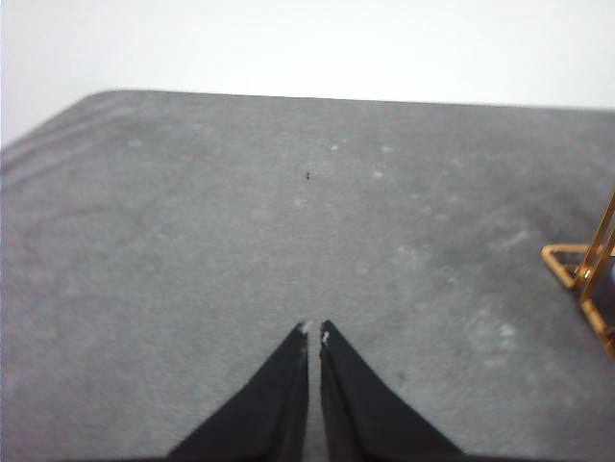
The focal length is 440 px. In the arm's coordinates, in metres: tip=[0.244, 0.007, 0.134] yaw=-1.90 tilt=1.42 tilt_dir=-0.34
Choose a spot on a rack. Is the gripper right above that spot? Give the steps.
Rack: pixel (587, 275)
Spot straight below the gripper: below the picture
Offset right in the picture ~ 0.196 m
Offset up in the picture ~ 0.161 m
Picture right, in the arm's axes = (cos(yaw), sin(yaw)) = (cos(-1.90), sin(-1.90)) = (-0.323, -0.946)
Picture up, in the arm's axes = (-sin(yaw), cos(yaw)) = (0.946, -0.323)
Move = offset right * picture right + offset up * picture up = 0.196 * (-0.323, -0.946) + 0.161 * (0.946, -0.323) = (0.089, -0.237) m
Target = tip + move = (0.244, 0.007) + (0.089, -0.237) = (0.333, -0.230) m
Distance to move = sqrt(0.089**2 + (-0.237)**2) = 0.253 m
Lined up (within 0.02 m)? 0.253 >= 0.02, so no
